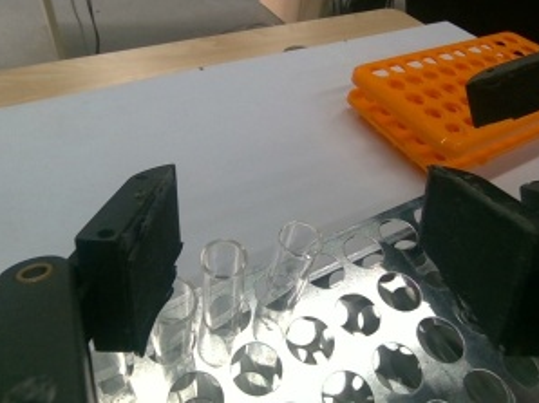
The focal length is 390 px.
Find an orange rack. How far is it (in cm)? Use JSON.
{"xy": [407, 100], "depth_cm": 33.3}
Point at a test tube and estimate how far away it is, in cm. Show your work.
Location: (281, 286)
Endpoints: (266, 274), (302, 289)
Size in the image = √((302 - 266)² + (289 - 274)²) = 39 px
Actual size ≈ 1.7 cm
Depth = focal length · actual size / size in the image = 390 · 1.7 / 39 = 17.0 cm
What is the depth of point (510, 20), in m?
1.073
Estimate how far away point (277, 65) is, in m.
0.437
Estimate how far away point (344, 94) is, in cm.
41.0
